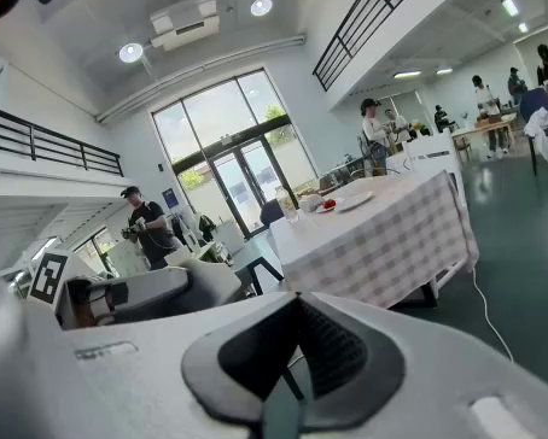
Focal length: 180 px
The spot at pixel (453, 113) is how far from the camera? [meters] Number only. 2.916
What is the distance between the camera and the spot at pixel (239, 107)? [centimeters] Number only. 442.4
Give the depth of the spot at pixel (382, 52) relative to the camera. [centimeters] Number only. 219.3
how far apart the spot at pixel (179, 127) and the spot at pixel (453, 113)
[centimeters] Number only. 739.7
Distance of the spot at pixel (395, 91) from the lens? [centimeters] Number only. 400.9
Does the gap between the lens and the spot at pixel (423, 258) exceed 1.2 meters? No.
